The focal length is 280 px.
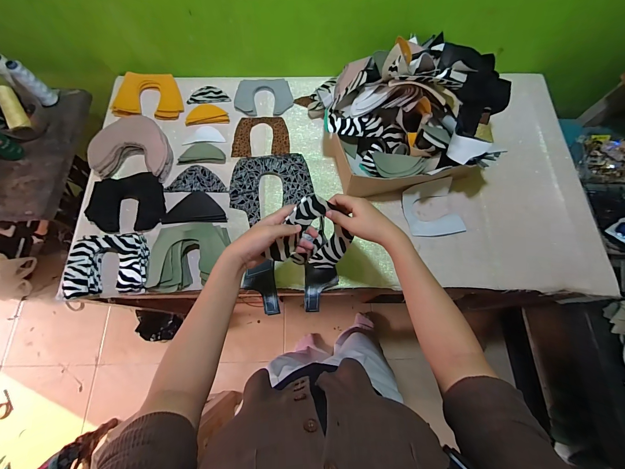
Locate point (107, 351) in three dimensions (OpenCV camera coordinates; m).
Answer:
(-0.897, 0.513, 1.249)

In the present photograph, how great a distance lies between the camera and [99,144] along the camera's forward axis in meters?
0.684

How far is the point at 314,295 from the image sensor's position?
0.593 m

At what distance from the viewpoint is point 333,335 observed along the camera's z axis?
48.91 inches

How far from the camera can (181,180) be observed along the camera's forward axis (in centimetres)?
69.7

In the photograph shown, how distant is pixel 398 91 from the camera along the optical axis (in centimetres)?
56.7

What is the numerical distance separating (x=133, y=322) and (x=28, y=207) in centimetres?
84.2

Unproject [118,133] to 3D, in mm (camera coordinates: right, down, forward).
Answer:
(-482, -252, 708)

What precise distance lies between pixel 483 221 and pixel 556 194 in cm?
18.8

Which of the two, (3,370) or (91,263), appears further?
(3,370)

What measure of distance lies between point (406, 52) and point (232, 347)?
46.10 inches

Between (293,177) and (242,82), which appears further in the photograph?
(242,82)

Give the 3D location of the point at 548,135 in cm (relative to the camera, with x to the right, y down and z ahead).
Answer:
(59.8, -25.0, 72.2)

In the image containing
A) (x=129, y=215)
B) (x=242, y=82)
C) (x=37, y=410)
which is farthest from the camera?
(x=37, y=410)

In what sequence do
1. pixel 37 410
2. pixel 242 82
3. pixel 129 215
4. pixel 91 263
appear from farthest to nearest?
1. pixel 37 410
2. pixel 242 82
3. pixel 129 215
4. pixel 91 263

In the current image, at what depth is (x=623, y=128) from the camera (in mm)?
945

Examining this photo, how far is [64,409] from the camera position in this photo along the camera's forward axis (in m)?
1.158

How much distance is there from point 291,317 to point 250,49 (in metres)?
1.005

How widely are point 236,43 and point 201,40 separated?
0.281 ft

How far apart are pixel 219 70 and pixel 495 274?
876mm

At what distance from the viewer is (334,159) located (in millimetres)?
719

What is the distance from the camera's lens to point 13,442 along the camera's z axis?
111.9 cm

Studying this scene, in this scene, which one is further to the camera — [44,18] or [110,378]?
[110,378]
